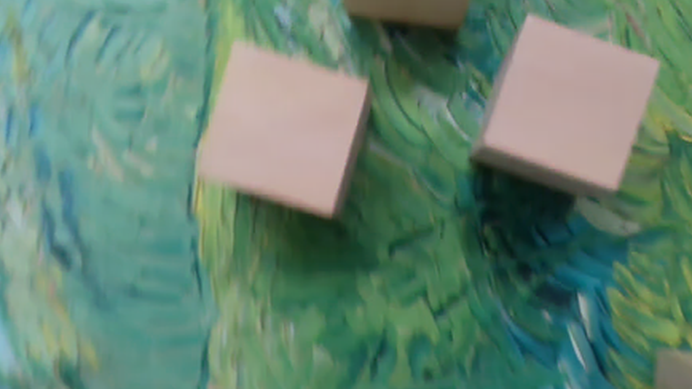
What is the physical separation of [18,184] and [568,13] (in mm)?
289

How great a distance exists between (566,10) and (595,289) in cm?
14.2

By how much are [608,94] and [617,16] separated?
3.19 inches

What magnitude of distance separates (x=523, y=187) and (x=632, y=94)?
0.08 meters

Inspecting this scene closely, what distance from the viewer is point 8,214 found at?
37.3 centimetres

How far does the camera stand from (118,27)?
1.227ft

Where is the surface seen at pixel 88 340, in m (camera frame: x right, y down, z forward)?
(-0.127, 0.072, 0.367)

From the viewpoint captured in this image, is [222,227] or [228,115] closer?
[228,115]

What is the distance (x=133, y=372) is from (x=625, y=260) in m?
0.25

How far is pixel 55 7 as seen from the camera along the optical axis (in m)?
0.38

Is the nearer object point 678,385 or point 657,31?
point 678,385

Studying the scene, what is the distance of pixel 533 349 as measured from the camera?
35.4 centimetres

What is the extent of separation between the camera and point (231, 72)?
311 mm

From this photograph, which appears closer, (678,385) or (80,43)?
(678,385)

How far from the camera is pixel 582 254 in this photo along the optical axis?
355 mm

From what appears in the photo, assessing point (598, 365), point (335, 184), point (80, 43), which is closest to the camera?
point (335, 184)

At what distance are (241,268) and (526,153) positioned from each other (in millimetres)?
154

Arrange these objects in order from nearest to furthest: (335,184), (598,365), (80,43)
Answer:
(335,184)
(598,365)
(80,43)

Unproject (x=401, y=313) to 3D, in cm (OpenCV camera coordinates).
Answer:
(2.8, 6.0, 35.9)

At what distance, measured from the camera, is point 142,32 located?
1.224ft

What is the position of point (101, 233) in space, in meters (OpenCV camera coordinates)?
(-0.121, 0.020, 0.370)

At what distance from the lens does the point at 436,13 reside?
0.34 m

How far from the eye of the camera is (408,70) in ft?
1.20
